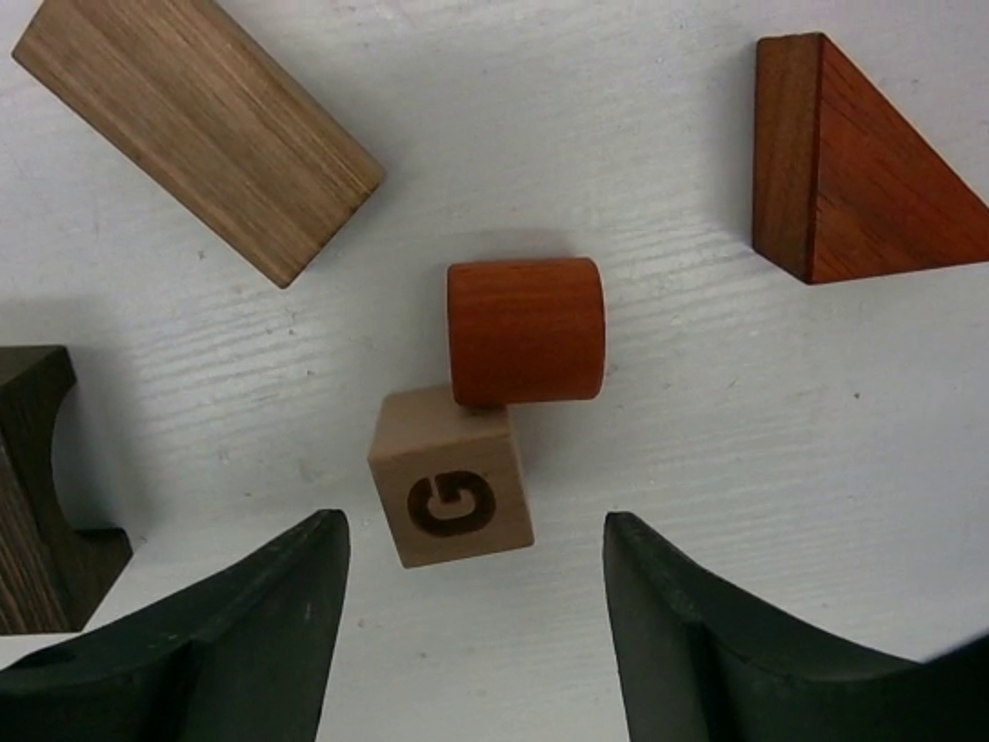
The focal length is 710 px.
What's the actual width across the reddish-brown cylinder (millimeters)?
29 mm
